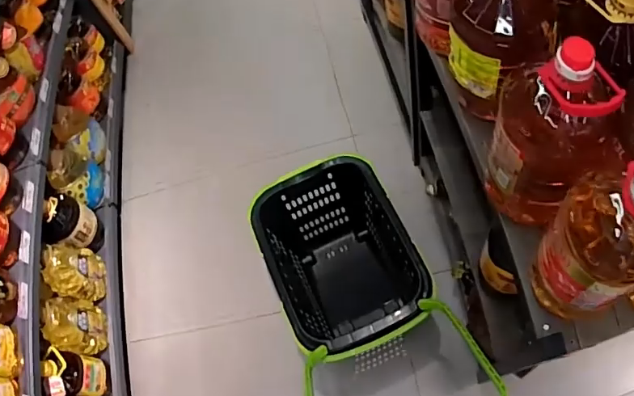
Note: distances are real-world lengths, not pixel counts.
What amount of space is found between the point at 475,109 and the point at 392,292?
3.006 feet

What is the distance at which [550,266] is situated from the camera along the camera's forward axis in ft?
2.028

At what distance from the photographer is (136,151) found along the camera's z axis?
2186 mm

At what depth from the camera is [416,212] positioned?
1719mm

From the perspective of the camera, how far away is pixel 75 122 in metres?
1.789

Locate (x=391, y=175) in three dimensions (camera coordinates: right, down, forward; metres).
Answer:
(0.277, -0.083, 1.835)

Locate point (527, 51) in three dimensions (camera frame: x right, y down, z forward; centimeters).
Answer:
(31.7, -22.0, 67.4)

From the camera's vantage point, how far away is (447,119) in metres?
1.399

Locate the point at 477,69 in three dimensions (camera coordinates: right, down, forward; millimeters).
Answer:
(257, -206, 747)

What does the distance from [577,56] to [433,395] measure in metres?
1.273

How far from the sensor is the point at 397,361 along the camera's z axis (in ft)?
5.176

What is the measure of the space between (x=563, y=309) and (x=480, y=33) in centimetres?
44.4

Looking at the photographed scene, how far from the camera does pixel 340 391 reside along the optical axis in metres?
1.541

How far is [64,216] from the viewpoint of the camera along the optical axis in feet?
5.289

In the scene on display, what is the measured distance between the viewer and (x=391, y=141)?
1.880 m
